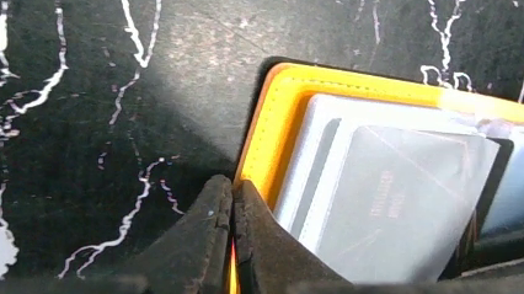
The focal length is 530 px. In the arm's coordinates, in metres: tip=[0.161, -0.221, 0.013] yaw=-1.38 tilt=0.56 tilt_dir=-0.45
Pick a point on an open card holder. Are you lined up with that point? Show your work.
Open card holder: pixel (266, 134)
Going straight down, the gripper lands at: (227, 186)
Error right in the image ≈ 0.009 m
Error up in the image ≈ 0.018 m
Image right, in the arm's axes = (cos(yaw), sin(yaw)) = (cos(-1.38), sin(-1.38)) = (0.190, -0.982)
Image up, in the arm's axes = (-sin(yaw), cos(yaw)) = (0.982, 0.190)
Move = error right × image right + error up × image up = 0.009 × (0.190, -0.982) + 0.018 × (0.982, 0.190) = (0.019, -0.005) m
New position = tip + move = (0.161, -0.221) + (0.019, -0.005) = (0.180, -0.226) m
Length of the move = √(0.019² + (-0.005)²) = 0.01965 m
Lined up (within 0.02 m)? 0.01965 < 0.02, so yes
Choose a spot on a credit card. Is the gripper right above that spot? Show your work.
Credit card: pixel (397, 196)
Going straight down, the gripper lands at: (227, 186)
Error right in the image ≈ 0.050 m
Error up in the image ≈ -0.007 m
Image right, in the arm's axes = (cos(yaw), sin(yaw)) = (cos(-1.38), sin(-1.38)) = (0.190, -0.982)
Image up, in the arm's axes = (-sin(yaw), cos(yaw)) = (0.982, 0.190)
Move = error right × image right + error up × image up = 0.050 × (0.190, -0.982) + (-0.007) × (0.982, 0.190) = (0.003, -0.050) m
New position = tip + move = (0.161, -0.221) + (0.003, -0.050) = (0.164, -0.271) m
Length of the move = √(0.003² + (-0.050)²) = 0.050 m
Lined up (within 0.02 m)? 0.050 ≥ 0.02, so no
